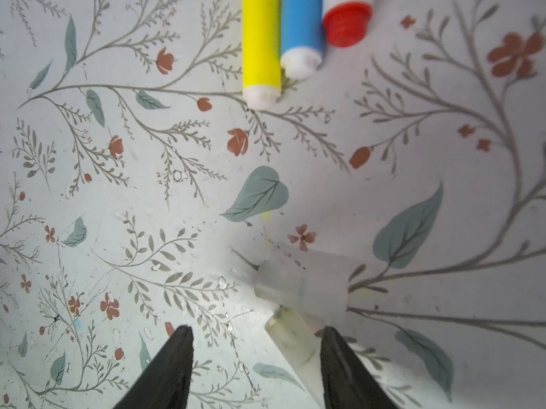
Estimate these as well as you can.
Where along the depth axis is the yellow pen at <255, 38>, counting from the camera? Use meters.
0.091 meters, roughly.
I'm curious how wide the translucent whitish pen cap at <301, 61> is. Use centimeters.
1.5 centimeters
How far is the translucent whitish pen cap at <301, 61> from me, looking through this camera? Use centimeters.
Depth: 8.7 centimeters.
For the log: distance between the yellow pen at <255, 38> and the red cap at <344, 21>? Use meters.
Just about 0.032 meters.
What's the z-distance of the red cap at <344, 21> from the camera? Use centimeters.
Close to 8.0 centimeters.
